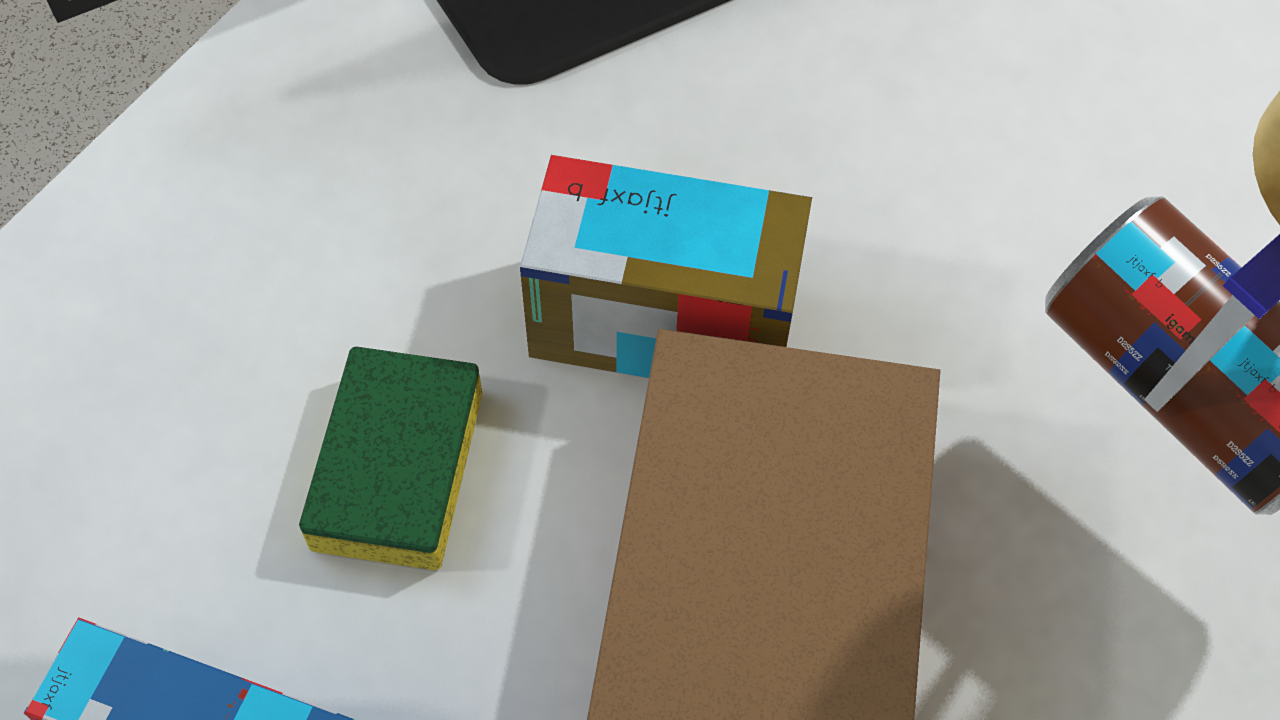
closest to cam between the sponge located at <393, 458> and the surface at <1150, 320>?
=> the surface at <1150, 320>
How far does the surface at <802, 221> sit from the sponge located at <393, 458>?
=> 0.21 meters
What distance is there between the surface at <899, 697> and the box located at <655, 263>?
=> 0.21 meters
